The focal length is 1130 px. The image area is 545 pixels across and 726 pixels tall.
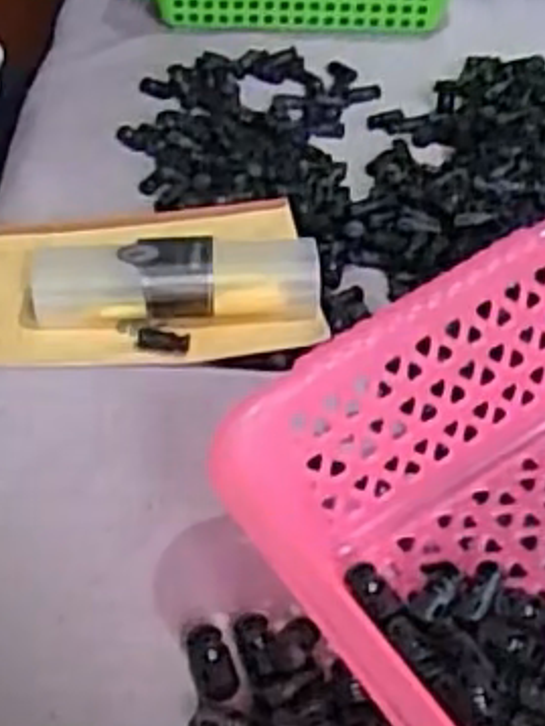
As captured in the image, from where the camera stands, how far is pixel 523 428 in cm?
48.5

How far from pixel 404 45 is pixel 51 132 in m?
0.322

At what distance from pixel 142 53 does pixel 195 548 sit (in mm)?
577

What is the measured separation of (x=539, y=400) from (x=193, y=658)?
180 mm

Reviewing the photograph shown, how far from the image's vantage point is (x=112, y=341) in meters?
0.604

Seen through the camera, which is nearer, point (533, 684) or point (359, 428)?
point (533, 684)

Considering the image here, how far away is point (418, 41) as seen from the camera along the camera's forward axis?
965 millimetres

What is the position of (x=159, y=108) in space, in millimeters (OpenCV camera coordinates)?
(-88, -198, 860)

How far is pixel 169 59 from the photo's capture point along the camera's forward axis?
92.3cm

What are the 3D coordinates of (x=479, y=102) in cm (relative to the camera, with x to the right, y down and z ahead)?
(15.4, -19.5, 84.4)

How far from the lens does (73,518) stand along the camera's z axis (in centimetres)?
49.0

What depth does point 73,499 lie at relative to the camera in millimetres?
499

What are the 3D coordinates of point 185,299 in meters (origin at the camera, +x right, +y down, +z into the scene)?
(-0.048, -0.035, 0.609)

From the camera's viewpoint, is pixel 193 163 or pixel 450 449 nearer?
pixel 450 449

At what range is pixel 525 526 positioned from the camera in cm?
45.8

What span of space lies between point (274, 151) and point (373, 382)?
37.6 centimetres

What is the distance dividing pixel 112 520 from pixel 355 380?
127 mm

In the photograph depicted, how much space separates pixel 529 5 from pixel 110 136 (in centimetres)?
47.5

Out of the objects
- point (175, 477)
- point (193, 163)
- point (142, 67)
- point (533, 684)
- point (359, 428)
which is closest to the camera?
point (533, 684)

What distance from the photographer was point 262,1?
97.3cm

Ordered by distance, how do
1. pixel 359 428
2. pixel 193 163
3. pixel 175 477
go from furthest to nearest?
pixel 193 163, pixel 175 477, pixel 359 428

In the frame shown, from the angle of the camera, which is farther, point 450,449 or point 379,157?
point 379,157

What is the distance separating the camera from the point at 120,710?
1.362ft
